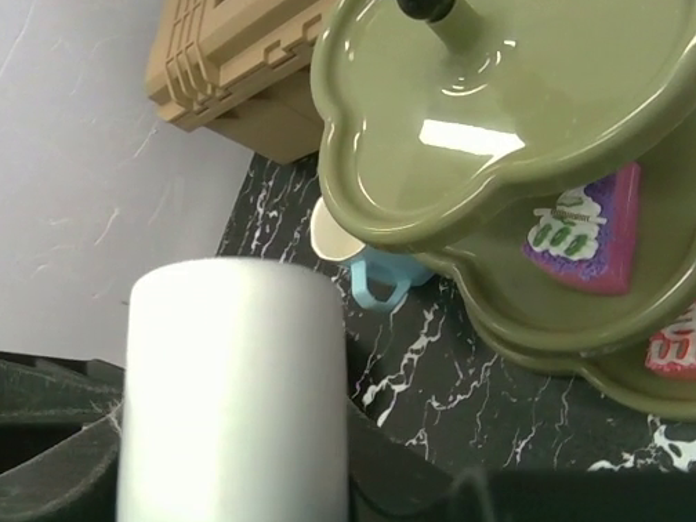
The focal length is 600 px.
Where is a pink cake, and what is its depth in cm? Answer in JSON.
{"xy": [695, 354], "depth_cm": 35.3}
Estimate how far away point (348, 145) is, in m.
0.31
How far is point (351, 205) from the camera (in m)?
0.29
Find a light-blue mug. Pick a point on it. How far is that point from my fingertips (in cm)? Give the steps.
Where the fingertips would meet: pixel (240, 382), depth ~ 14.9 cm
Light-blue mug: pixel (398, 271), depth ~ 52.5 cm
Forward = object depth - fingertip depth = 52.5 - 14.9 = 37.6 cm
Right of the fingertips ~ 11.9 cm
Down from the fingertips ~ -5.3 cm
Total distance = sqrt(forward**2 + right**2 + down**2) = sqrt(37.6**2 + 11.9**2 + (-5.3)**2) = 39.8 cm
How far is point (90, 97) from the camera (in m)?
0.75
